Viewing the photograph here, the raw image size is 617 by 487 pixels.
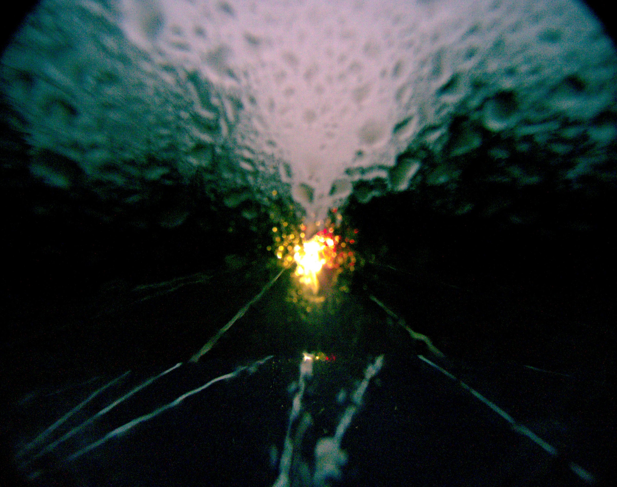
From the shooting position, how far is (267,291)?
308 inches

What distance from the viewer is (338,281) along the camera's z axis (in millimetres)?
9263

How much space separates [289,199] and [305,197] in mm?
35121

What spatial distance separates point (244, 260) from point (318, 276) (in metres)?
16.5

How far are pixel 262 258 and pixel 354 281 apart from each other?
2061cm

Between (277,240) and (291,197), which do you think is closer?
(291,197)

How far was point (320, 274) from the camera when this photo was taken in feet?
38.4

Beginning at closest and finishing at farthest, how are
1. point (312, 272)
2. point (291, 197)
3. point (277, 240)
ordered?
1. point (312, 272)
2. point (291, 197)
3. point (277, 240)

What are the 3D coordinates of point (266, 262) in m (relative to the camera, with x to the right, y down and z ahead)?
(-4.30, 1.68, 21.53)

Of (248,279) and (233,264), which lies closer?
(248,279)

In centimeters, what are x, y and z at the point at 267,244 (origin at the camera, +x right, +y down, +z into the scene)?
(-802, -24, 4122)

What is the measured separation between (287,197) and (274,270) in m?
32.8

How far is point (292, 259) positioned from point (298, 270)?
10.7 metres

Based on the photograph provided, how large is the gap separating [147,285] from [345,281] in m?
9.61

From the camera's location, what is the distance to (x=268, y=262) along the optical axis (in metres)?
22.1

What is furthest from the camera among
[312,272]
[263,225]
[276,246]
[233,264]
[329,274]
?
[276,246]

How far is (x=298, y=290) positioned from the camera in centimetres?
783

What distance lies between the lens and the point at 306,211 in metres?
78.9

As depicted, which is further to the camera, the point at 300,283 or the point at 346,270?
the point at 346,270

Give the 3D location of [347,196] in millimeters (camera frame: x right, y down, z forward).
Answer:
(12318, -16147, 70291)

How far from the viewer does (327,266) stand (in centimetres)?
1552

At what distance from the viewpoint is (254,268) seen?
16654 millimetres

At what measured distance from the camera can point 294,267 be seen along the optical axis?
15.3 meters
